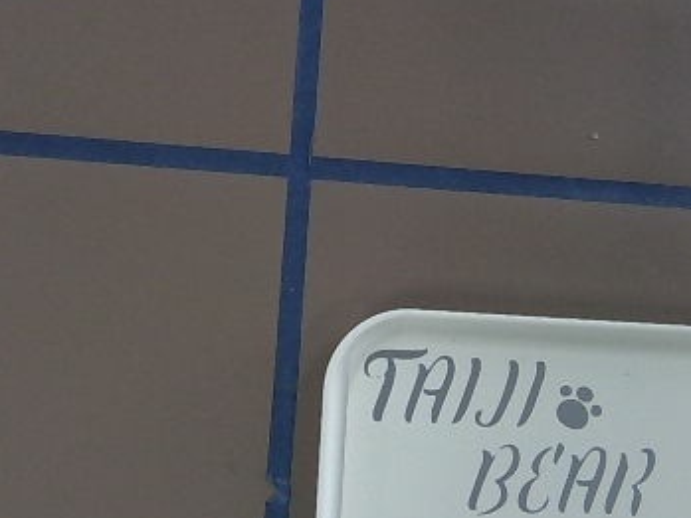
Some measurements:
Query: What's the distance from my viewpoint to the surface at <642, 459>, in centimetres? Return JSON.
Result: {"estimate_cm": 39.7}
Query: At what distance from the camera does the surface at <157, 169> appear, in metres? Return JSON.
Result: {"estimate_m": 0.384}
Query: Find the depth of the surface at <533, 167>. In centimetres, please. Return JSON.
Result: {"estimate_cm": 40.0}
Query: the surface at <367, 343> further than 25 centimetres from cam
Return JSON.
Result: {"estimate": true}
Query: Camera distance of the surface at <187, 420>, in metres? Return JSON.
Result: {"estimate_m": 0.381}
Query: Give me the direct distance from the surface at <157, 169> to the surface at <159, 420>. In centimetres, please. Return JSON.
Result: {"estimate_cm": 10.4}
